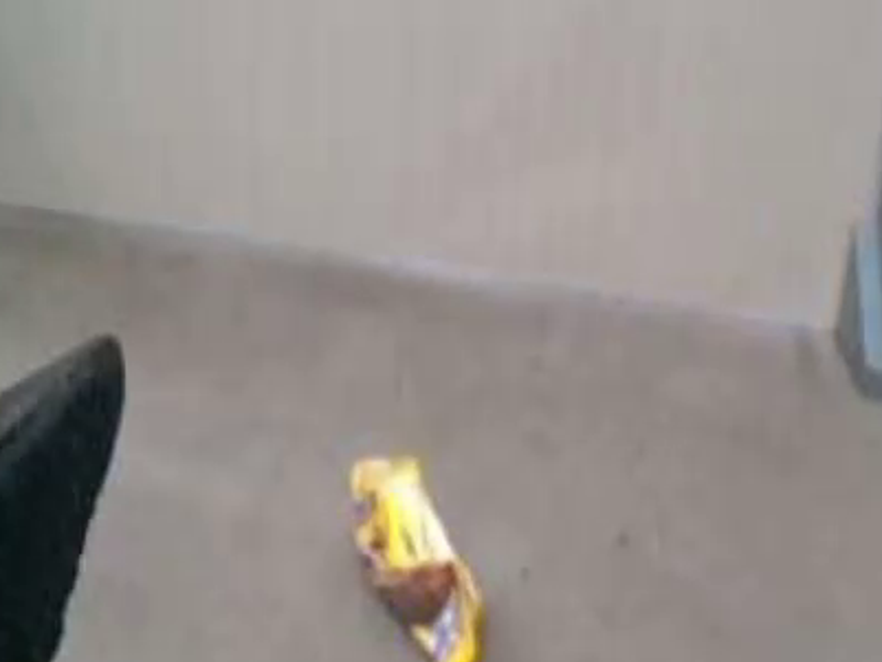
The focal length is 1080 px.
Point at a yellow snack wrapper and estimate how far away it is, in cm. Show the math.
Pixel: (425, 583)
Opposite edges: (379, 593), (457, 556)
Apparent span = √((457 − 379)² + (593 − 556)²) = 86 px
Physical span ≈ 6.4 cm
Distance from the camera = focal length × physical span ÷ apparent span = 1080 × 6.4 ÷ 86 = 80.4 cm
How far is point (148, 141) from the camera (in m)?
1.403
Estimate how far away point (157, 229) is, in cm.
141.6
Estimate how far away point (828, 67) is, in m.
1.250
